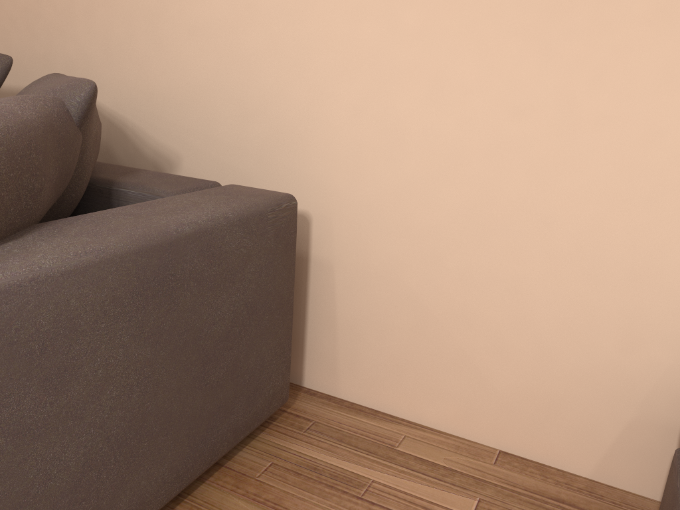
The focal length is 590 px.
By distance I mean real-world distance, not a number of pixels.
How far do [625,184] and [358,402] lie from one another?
1.11 m

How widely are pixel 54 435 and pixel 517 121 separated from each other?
1340 millimetres

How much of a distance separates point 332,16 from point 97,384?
125cm

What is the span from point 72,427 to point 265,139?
1159 mm

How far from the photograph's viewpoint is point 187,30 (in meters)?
2.04

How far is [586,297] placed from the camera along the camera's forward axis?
5.38ft

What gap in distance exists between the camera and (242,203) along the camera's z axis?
5.12 feet

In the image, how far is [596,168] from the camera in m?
1.55

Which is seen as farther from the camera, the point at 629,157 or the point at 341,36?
the point at 341,36

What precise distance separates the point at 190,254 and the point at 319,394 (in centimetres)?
97

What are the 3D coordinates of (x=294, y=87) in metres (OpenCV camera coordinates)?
(-0.15, -0.54, 1.90)

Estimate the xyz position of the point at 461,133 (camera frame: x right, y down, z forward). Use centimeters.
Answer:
(35, -35, 169)

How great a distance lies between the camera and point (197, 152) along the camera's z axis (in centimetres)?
214

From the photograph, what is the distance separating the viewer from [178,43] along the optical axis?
2.07m

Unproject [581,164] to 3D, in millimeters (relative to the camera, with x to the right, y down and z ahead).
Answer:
(642, -241, 1566)

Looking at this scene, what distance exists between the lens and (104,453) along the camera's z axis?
1.21m

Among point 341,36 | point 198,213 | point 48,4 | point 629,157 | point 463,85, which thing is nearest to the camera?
point 198,213

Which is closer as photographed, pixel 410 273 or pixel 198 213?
pixel 198 213

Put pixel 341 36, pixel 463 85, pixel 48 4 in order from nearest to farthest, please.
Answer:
pixel 463 85, pixel 341 36, pixel 48 4

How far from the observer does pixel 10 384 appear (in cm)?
98

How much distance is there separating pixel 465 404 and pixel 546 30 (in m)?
1.13

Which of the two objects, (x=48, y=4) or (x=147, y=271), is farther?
(x=48, y=4)

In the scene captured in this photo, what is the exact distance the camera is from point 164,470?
1.40 metres
